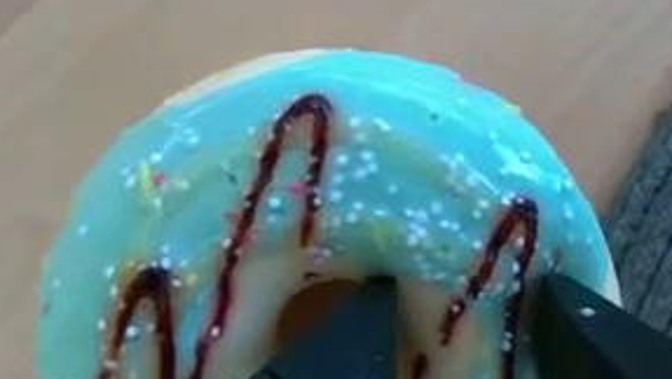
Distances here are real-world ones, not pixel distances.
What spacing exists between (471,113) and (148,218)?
1.63 inches

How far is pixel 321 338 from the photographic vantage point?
0.082 meters

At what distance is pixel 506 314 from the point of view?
0.292 ft

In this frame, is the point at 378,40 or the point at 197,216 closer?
the point at 197,216

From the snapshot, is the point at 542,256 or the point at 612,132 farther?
the point at 612,132

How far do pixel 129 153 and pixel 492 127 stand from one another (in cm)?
4.6

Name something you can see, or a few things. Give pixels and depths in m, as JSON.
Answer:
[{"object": "green-iced donut", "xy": [207, 197], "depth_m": 0.093}]

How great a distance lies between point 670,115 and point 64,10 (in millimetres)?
101

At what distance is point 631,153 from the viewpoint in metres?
0.117

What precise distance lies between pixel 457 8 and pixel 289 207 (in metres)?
0.050

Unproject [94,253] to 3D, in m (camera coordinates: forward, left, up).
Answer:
(0.097, 0.030, -0.008)

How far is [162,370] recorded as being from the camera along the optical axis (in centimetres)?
9.5

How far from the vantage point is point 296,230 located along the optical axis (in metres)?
0.091

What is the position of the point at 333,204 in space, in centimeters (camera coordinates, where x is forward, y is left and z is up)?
(9.0, 0.0, -0.2)

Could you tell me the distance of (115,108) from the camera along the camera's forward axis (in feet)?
0.425

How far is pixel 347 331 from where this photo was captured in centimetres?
8.4

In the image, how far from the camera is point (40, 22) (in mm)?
131

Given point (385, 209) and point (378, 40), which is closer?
point (385, 209)
